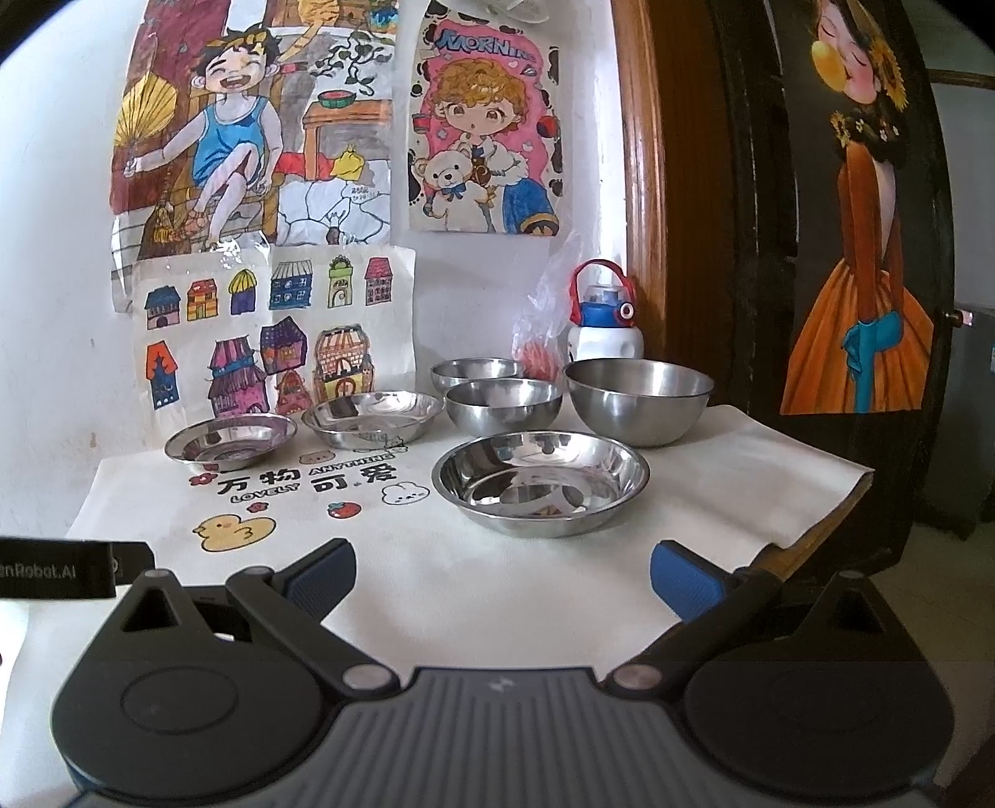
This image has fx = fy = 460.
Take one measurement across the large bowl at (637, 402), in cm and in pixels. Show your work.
Actual size ≈ 13.6 cm
Edges: (572, 399), (705, 406)
Size in the image = √((705 − 572)² + (406 − 399)²) = 133 px
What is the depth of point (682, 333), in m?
0.708
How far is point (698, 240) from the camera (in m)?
0.673
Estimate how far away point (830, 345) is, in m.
0.809
